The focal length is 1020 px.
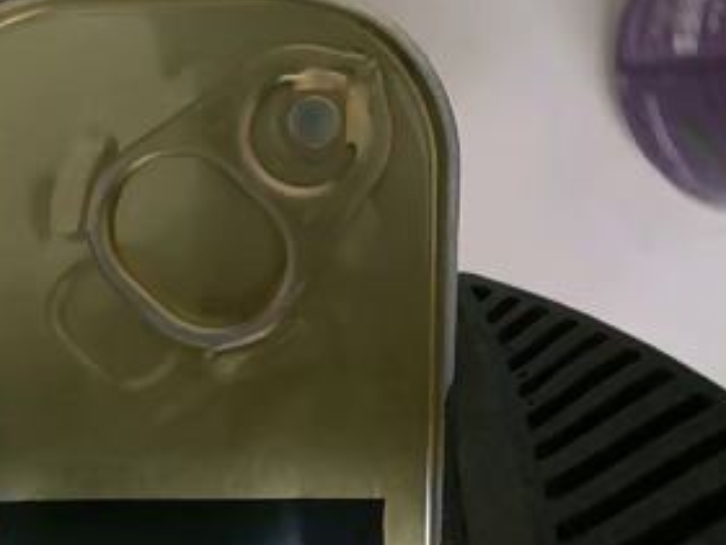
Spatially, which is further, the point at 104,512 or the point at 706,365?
the point at 706,365

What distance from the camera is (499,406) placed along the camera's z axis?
0.311 feet

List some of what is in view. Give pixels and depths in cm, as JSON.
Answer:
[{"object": "gold tin", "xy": [184, 422], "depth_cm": 10.1}]

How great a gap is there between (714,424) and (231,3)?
0.06 meters

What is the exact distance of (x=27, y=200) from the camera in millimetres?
96

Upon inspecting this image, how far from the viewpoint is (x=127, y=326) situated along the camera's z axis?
9.9cm

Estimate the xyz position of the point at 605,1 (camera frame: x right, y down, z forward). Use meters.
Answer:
(0.044, -0.050, 0.190)

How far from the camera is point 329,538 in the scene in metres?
0.10

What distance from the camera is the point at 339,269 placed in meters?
0.10

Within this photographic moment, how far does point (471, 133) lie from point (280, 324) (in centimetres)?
9.5

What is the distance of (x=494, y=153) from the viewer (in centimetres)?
18.8

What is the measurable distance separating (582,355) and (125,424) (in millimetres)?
46

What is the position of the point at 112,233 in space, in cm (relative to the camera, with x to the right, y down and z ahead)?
(-2.4, -0.4, 9.7)

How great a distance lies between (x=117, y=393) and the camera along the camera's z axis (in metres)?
0.10

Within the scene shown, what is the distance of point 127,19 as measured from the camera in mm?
94

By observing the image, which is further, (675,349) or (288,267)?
(675,349)

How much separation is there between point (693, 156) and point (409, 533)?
0.10 metres
